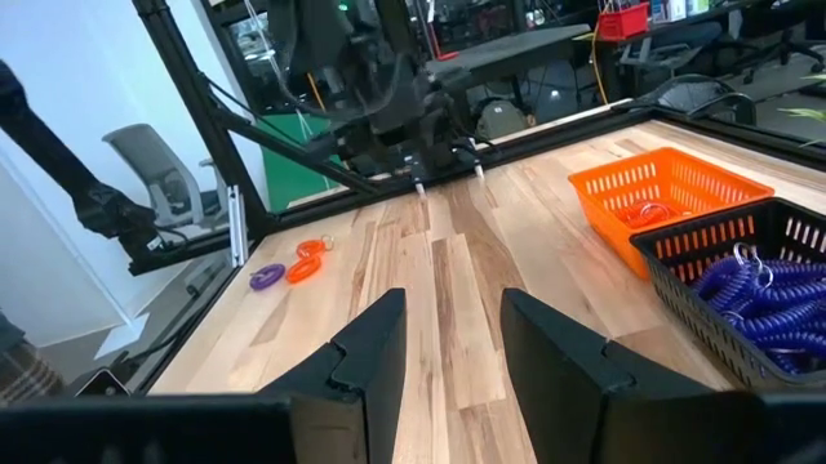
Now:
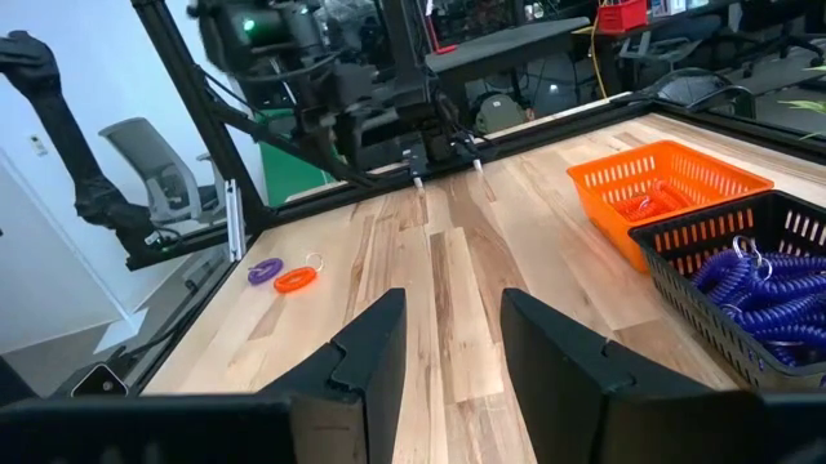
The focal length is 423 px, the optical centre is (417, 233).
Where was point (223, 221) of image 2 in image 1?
[226, 226]
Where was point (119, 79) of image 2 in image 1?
[123, 85]
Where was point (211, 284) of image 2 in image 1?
[212, 289]
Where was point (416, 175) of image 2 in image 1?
[418, 182]
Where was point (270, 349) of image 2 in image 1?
[272, 355]
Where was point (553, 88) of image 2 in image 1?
[554, 94]
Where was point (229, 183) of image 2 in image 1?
[231, 189]
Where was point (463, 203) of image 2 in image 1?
[465, 209]
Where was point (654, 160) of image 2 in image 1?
[655, 167]
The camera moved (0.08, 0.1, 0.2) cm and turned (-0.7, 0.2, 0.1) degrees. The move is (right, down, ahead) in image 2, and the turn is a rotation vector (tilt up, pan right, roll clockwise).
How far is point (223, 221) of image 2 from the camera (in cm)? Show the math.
Match in image 1: (226, 226)
Lens distortion: small
With the camera's turn undone = (226, 226) rotated by (0.7, -0.2, -0.1) degrees = (224, 221)
Shift in x = 224 - 223 = 1 px, too small to triangulate
Depth ~ 80.1 cm
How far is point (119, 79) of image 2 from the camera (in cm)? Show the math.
Match in image 1: (123, 85)
Lens distortion: small
With the camera's turn undone = (123, 85) rotated by (0.7, -0.2, -0.1) degrees = (119, 79)
Shift in x = 119 - 119 = 0 px, too small to triangulate
Depth ~ 263.0 cm
